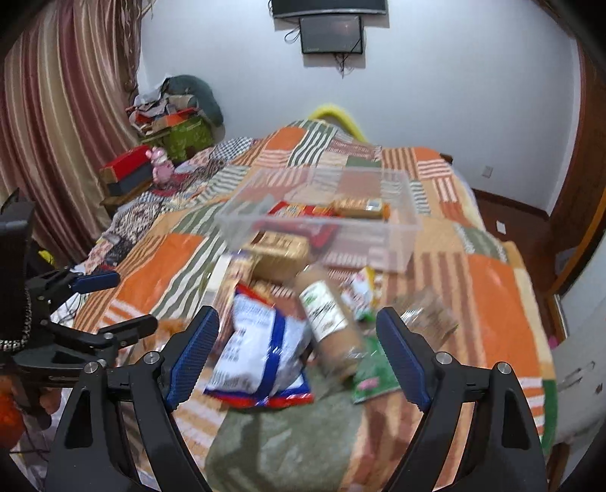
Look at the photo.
<question>in the picture how much farther away the spot at (372, 195) is than the spot at (239, 238)</question>
<answer>About 0.056 metres.</answer>
<question>Please report the distance between the lens and the spot at (239, 192).</question>
<answer>About 0.336 metres.</answer>
<question>Could you check which is nearer to the camera, the spot at (335, 293) or the spot at (161, 105)?</question>
<answer>The spot at (335, 293).</answer>
<question>depth from camera for the spot at (444, 322)</question>
<answer>About 0.158 metres.</answer>
<question>Give me the depth of the spot at (235, 267).</question>
<answer>About 0.235 metres.</answer>
